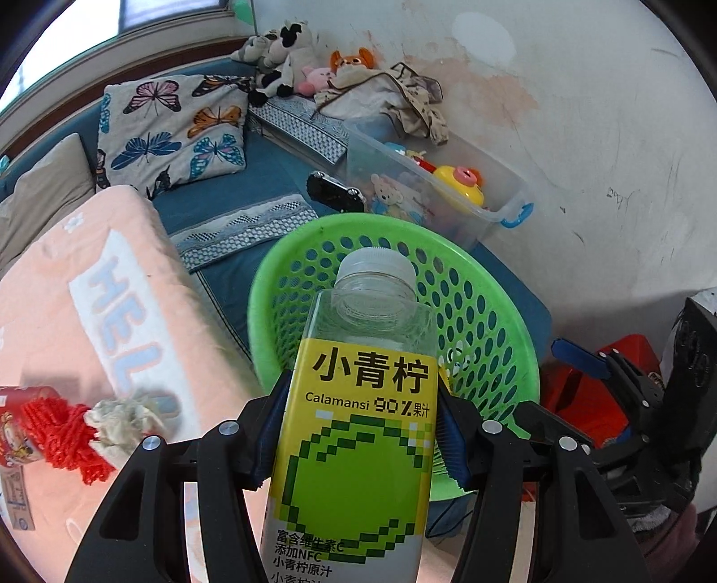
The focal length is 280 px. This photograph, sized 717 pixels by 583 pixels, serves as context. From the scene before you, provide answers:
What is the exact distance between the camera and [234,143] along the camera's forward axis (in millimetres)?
768

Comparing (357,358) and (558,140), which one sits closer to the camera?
(357,358)

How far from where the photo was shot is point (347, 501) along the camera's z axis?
0.220 ft

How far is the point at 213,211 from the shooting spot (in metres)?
0.674

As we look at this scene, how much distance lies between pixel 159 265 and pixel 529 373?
37.6 centimetres

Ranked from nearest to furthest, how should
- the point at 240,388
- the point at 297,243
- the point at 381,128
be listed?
the point at 240,388, the point at 297,243, the point at 381,128

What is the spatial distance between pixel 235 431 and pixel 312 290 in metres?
0.233

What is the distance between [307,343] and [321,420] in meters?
0.027

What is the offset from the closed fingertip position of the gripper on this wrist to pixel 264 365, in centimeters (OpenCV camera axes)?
(-5.4, 0.0, 2.1)

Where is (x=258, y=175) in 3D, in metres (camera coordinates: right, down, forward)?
(-0.322, -0.423, 0.789)

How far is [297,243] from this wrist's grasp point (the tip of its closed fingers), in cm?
13.8

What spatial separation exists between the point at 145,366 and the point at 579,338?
3.385ft

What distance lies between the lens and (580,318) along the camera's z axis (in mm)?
653

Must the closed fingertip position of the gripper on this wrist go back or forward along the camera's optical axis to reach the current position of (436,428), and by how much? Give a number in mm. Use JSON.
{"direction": "back", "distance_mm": 37}

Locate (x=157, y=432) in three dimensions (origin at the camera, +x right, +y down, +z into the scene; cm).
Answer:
(-12.9, 8.2, 12.8)

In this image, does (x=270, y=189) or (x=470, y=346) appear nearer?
(x=470, y=346)

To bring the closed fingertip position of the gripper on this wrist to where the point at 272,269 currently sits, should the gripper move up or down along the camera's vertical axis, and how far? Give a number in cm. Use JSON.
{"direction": "up", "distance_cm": 6.1}

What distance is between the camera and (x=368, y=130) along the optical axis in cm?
62.6

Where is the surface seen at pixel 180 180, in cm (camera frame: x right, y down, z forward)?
(-56.5, -39.9, 68.3)

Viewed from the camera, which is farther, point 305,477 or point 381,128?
point 381,128

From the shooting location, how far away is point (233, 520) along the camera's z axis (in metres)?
0.041

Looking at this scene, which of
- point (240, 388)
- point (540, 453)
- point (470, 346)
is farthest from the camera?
point (470, 346)

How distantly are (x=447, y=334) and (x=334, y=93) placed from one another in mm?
808

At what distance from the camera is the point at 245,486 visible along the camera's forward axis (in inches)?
2.41

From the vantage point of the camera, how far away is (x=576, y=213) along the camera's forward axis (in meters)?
0.526

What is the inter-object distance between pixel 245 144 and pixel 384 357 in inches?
43.92

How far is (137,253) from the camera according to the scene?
220 millimetres
